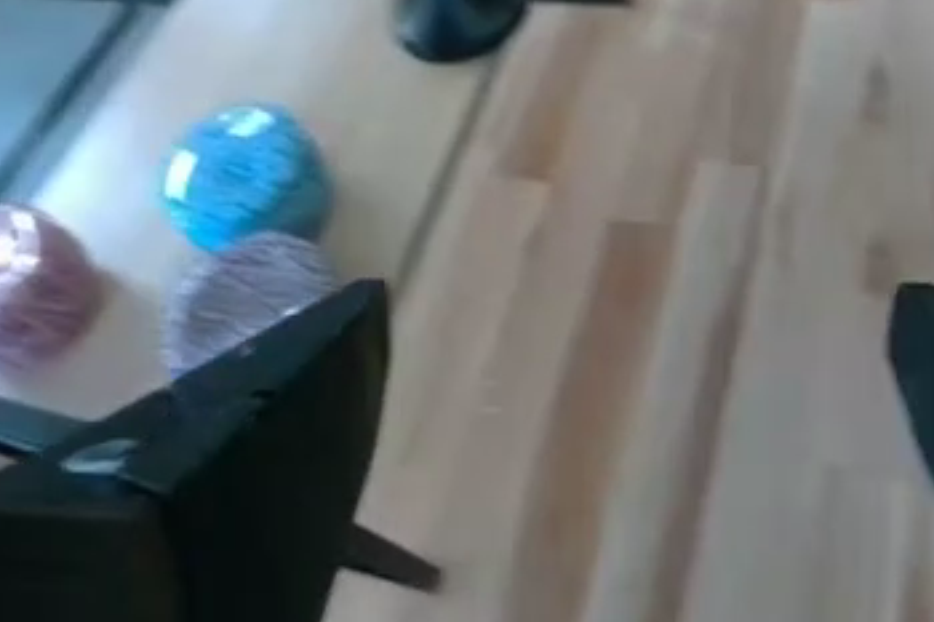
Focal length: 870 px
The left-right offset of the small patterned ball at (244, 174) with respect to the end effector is 13 centimeters left.
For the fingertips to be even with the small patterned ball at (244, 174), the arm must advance 21 centimeters.
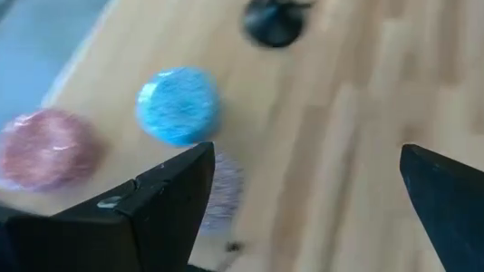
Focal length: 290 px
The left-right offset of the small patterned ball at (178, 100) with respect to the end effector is 9 centimeters left.
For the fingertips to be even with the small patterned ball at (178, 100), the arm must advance 12 centimeters.
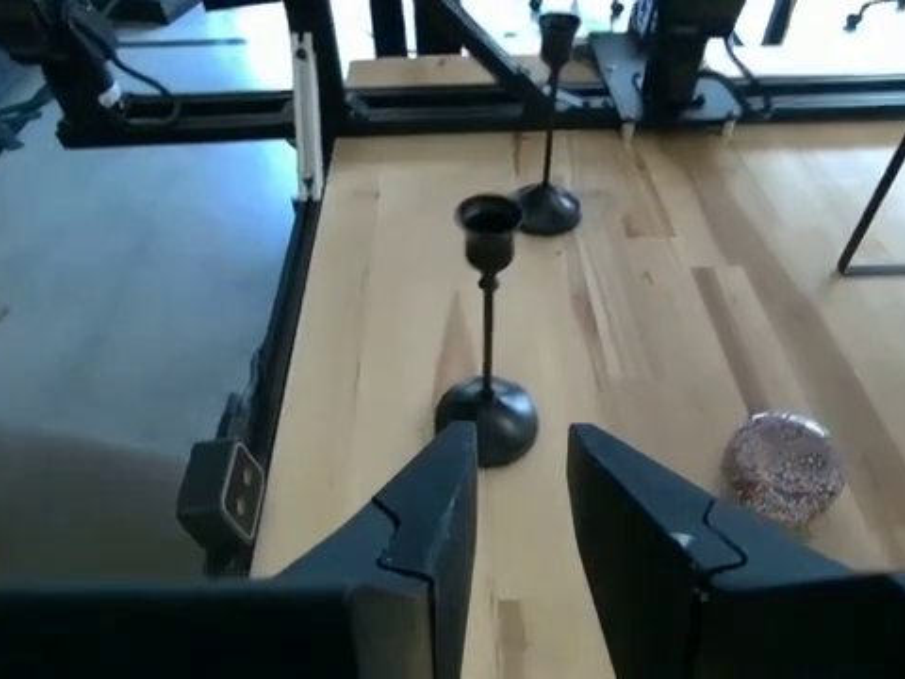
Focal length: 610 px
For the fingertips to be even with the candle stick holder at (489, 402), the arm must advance 25 centimeters.
